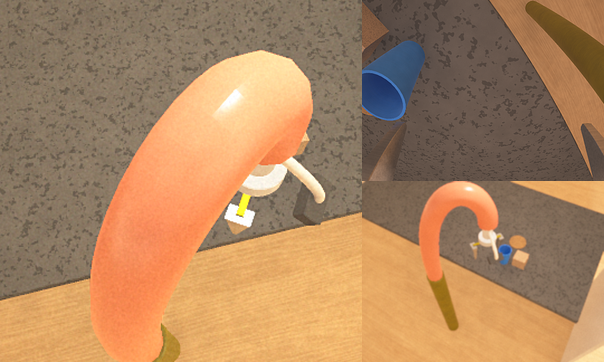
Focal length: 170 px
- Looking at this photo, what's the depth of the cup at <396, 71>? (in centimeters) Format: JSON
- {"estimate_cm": 15.6}
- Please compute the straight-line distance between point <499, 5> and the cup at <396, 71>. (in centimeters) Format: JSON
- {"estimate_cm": 87.9}
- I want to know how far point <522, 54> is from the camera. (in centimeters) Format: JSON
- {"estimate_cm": 23.1}
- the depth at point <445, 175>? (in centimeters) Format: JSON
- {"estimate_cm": 46.0}
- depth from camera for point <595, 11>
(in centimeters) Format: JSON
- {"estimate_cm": 85.3}
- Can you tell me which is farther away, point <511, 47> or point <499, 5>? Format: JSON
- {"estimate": "point <499, 5>"}
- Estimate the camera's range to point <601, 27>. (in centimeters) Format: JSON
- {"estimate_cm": 90.9}
